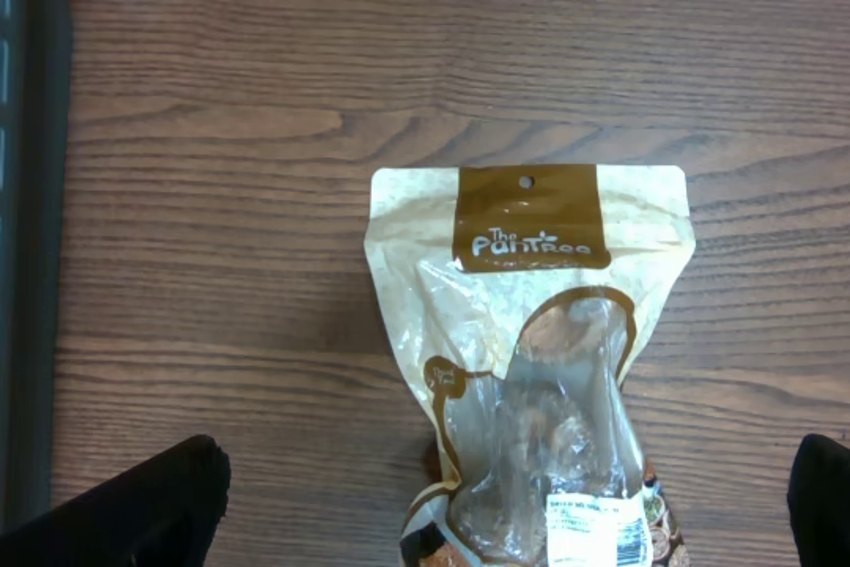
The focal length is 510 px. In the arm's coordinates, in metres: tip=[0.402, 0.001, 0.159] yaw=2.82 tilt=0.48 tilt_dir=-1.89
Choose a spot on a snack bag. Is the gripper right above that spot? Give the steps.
Snack bag: at (529, 257)
Spot straight below the gripper: (494, 366)
Offset right in the image ≈ 0.016 m
Offset up in the image ≈ 0.048 m
Image right, in the arm's axes = (cos(yaw), sin(yaw)) = (cos(2.82), sin(2.82)) = (-0.949, 0.316)
Image up, in the arm's axes = (-sin(yaw), cos(yaw)) = (-0.316, -0.949)
Move = offset right * image right + offset up * image up = 0.016 * (-0.949, 0.316) + 0.048 * (-0.316, -0.949) = (-0.030, -0.040) m
Target = tip + move = (0.402, 0.001) + (-0.030, -0.040) = (0.372, -0.039) m
Length of the move = sqrt((-0.030)^2 + (-0.040)^2) = 0.050 m
Lined up (within 0.02 m)? 0.050 >= 0.02, so no
